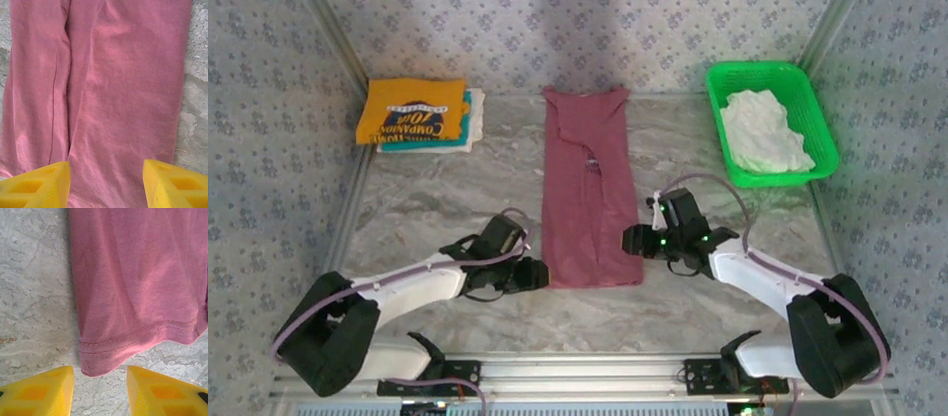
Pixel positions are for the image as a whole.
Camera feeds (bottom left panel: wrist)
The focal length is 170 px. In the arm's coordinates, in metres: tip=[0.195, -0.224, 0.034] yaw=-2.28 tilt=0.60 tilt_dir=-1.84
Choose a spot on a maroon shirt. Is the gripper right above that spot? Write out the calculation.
Maroon shirt: at (140, 283)
Where the gripper would land: (86, 363)
Gap right in the image ≈ 0.035 m
Gap up in the image ≈ 0.047 m
Image right, in the arm's axes = (cos(yaw), sin(yaw)) = (cos(-2.28), sin(-2.28)) = (-0.651, -0.759)
Image up, in the arm's axes = (-sin(yaw), cos(yaw)) = (0.759, -0.651)
Move = gap right × image right + gap up × image up = 0.035 × (-0.651, -0.759) + 0.047 × (0.759, -0.651) = (0.013, -0.057) m
Target = tip + move = (0.195, -0.224) + (0.013, -0.057) = (0.208, -0.281) m
Length of the move = √(0.013² + (-0.057)²) = 0.058 m
Lined up (within 0.02 m)? 0.058 ≥ 0.02, so no
